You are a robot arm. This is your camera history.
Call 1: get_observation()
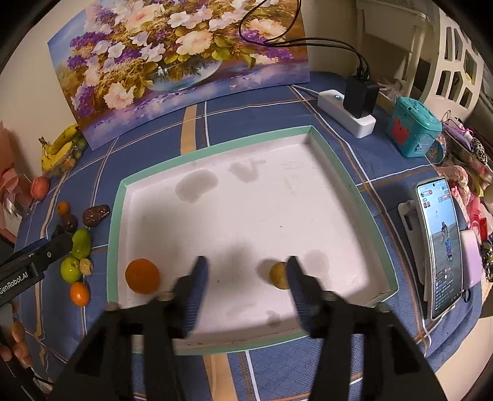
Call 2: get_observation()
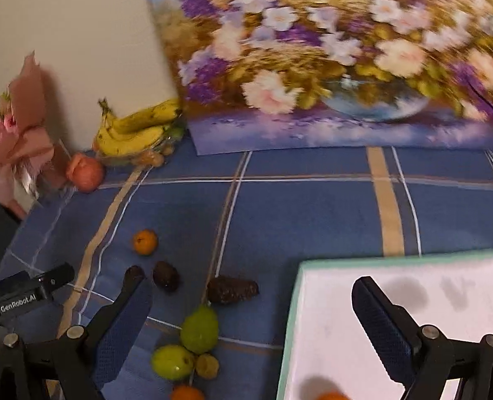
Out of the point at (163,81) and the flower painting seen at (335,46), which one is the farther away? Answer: The point at (163,81).
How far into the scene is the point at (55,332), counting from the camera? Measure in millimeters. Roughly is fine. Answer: 271 millimetres.
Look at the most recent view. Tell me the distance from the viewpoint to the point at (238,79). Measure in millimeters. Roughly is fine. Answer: 349 millimetres.
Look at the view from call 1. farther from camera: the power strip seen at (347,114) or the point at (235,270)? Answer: The power strip seen at (347,114).
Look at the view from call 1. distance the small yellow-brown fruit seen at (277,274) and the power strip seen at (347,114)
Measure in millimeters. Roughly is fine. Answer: 271 millimetres.
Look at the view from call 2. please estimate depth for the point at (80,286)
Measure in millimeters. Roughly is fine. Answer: 320 millimetres.
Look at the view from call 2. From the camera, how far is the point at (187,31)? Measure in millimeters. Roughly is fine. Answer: 314 millimetres.
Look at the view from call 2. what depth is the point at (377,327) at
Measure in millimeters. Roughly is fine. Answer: 79 millimetres.
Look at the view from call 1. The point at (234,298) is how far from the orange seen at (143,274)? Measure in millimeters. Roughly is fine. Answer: 94 millimetres.
